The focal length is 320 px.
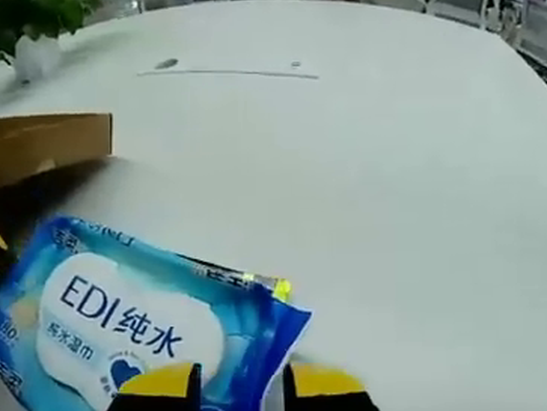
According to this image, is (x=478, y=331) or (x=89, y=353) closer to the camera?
(x=89, y=353)

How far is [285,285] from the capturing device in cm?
18.0

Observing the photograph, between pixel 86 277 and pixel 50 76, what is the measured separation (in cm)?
71.0

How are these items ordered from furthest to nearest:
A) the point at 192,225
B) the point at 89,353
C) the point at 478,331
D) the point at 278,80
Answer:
the point at 278,80
the point at 192,225
the point at 478,331
the point at 89,353

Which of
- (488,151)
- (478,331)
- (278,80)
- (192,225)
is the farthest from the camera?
(278,80)

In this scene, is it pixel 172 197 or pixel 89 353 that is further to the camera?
pixel 172 197

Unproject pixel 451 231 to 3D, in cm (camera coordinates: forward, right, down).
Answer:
(20.4, 12.9, 1.6)

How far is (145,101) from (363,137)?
0.900 feet

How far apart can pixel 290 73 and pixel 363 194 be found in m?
0.237

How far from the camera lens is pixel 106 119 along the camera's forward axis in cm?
25.6

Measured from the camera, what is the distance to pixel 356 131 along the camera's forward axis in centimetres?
29.2

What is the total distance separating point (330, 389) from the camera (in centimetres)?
7.4

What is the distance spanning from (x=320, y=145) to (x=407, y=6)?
279.4 centimetres

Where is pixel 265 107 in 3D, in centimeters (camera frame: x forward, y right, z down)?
(33.2, -0.7, -10.6)

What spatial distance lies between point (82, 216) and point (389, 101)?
33.6 centimetres

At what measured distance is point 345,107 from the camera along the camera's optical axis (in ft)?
1.065

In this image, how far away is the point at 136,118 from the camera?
34.5cm

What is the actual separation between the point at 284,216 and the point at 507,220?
0.604ft

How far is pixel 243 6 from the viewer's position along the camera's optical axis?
774 millimetres

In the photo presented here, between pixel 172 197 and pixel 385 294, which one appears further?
pixel 172 197

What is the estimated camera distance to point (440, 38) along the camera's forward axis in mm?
543

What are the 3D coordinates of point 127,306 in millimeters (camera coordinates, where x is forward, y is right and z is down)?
(139, -71, 50)

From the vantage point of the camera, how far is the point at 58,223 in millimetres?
169
